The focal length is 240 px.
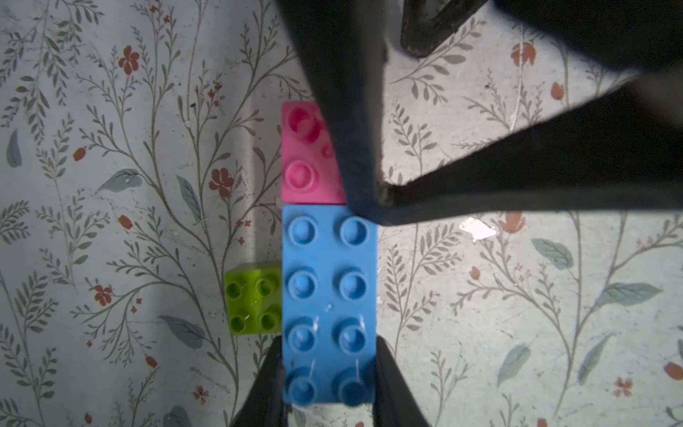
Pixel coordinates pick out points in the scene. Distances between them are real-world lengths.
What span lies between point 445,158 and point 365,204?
8.5cm

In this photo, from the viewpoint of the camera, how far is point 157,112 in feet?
0.479

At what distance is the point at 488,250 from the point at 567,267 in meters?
0.041

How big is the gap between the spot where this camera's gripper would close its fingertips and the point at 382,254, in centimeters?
5.5

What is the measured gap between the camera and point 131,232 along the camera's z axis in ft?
0.495

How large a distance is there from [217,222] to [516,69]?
18.5 cm

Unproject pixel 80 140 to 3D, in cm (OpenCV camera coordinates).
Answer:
(-16.6, -4.4, 15.2)

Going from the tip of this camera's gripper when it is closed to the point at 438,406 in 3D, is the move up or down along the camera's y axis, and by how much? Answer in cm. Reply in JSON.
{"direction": "down", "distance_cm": 5.3}

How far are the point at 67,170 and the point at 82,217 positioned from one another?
1.18 inches

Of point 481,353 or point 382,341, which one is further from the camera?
point 481,353

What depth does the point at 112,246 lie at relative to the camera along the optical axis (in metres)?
0.153

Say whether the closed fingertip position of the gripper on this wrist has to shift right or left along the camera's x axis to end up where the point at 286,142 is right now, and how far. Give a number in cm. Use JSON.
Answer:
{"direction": "left", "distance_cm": 1.8}

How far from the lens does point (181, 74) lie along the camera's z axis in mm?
144

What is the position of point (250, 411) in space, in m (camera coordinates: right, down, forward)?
(-0.021, 0.043, 0.056)

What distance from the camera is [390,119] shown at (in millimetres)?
133

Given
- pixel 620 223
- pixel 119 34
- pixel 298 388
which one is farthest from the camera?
pixel 119 34

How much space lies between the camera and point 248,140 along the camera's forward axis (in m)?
0.141

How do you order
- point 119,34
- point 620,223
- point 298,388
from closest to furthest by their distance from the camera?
point 298,388, point 620,223, point 119,34

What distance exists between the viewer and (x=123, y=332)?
154 millimetres

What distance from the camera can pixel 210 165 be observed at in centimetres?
14.4

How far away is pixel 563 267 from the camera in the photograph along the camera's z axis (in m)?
0.127

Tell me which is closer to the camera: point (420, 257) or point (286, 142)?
point (286, 142)

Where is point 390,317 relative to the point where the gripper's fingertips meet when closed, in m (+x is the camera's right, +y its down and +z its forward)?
(0.028, 0.005, 0.042)

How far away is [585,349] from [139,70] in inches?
11.65

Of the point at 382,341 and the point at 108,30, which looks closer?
the point at 382,341

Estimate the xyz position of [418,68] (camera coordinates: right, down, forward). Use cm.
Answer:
(4.2, -7.4, 13.0)

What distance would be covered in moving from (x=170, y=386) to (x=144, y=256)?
80mm
